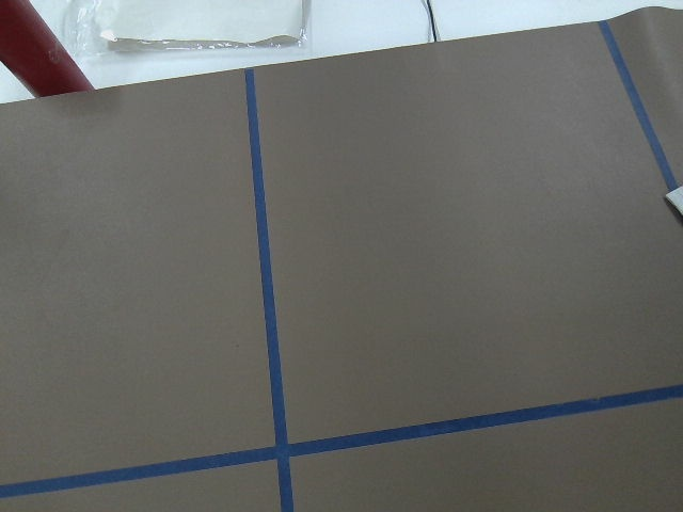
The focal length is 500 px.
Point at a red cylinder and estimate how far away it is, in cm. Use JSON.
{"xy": [32, 50], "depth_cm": 53.2}
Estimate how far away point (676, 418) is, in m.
0.412
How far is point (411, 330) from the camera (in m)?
0.446
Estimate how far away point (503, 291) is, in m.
0.455
